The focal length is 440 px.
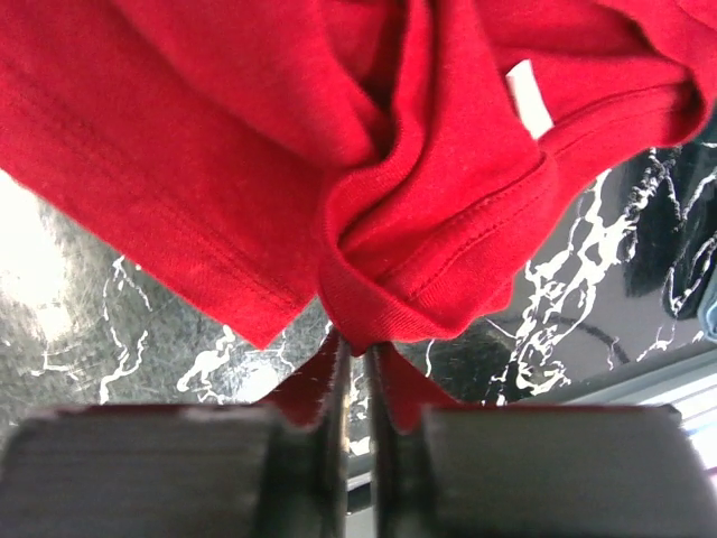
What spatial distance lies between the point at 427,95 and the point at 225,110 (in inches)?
2.34

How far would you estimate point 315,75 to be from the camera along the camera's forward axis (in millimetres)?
108

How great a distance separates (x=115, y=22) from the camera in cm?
11.0

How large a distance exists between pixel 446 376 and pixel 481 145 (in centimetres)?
12.9

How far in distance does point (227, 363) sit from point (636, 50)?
0.194 metres

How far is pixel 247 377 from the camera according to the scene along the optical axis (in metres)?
0.176

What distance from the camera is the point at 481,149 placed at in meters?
0.127

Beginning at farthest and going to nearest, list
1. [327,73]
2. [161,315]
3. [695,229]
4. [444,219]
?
[695,229] → [161,315] → [444,219] → [327,73]

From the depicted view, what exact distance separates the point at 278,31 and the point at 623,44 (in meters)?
0.130

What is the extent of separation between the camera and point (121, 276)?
0.463 feet

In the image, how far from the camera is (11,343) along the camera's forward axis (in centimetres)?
13.8

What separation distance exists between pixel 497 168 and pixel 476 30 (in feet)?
0.132

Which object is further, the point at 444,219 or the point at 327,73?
the point at 444,219

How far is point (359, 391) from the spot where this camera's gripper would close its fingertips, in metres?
0.064

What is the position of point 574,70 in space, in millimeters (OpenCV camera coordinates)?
(74, -72, 153)

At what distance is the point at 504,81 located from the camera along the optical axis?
14.8cm

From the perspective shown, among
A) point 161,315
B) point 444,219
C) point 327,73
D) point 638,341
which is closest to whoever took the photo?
point 327,73

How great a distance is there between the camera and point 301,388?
0.088 meters

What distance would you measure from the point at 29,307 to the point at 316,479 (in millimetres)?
122

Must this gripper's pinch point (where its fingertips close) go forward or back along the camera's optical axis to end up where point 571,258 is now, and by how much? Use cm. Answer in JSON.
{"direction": "forward", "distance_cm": 6.7}

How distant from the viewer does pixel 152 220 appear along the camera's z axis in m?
0.135

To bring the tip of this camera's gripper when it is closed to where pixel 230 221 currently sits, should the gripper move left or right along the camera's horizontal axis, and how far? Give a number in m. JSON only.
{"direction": "left", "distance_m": 0.042}

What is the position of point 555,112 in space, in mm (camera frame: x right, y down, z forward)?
(70, -59, 159)

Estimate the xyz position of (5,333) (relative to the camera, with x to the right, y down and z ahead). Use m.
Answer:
(-0.112, 0.019, 0.136)

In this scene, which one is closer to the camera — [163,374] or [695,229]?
[163,374]

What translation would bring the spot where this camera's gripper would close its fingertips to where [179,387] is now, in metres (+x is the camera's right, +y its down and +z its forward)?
(-0.068, 0.024, 0.018)

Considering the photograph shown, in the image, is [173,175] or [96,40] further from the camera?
[173,175]
